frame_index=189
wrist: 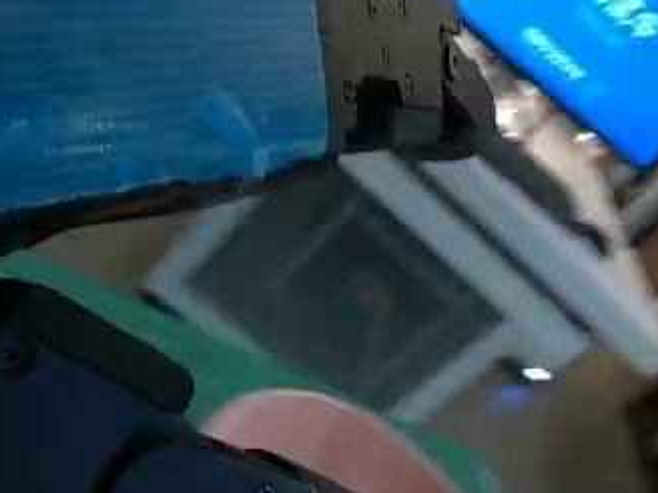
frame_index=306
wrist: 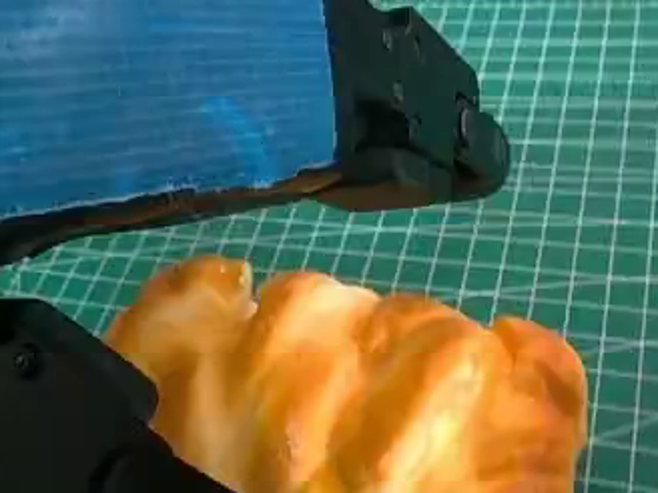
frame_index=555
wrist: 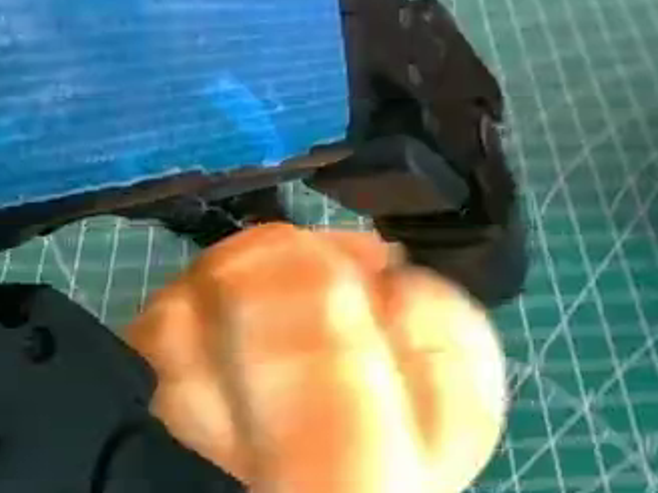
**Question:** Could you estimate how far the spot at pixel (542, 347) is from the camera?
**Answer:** 0.19 m, roughly.

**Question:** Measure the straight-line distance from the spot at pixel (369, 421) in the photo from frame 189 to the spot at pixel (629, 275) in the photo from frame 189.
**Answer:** About 1.13 m apart.

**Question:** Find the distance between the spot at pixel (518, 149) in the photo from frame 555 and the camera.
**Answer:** Looks like 0.23 m.

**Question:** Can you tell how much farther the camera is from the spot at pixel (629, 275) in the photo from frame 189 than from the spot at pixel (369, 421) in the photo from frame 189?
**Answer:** 1.00 m, approximately.

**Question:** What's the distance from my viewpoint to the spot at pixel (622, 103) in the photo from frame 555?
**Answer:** The depth is 0.25 m.

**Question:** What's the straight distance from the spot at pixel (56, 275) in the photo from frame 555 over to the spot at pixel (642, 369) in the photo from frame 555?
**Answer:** roughly 0.15 m

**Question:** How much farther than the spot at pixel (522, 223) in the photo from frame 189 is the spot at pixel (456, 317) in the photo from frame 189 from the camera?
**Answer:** Approximately 0.35 m.

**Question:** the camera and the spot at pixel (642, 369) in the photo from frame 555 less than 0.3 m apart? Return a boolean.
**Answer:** True

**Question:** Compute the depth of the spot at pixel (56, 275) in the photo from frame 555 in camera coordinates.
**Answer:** The spot at pixel (56, 275) in the photo from frame 555 sits about 0.21 m away.

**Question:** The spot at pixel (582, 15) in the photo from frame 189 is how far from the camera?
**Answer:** I'd say 1.22 m.

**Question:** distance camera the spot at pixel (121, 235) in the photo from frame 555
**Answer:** The spot at pixel (121, 235) in the photo from frame 555 sits about 0.22 m away.

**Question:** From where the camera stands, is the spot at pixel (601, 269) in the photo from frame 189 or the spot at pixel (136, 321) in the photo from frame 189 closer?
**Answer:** The spot at pixel (136, 321) in the photo from frame 189.

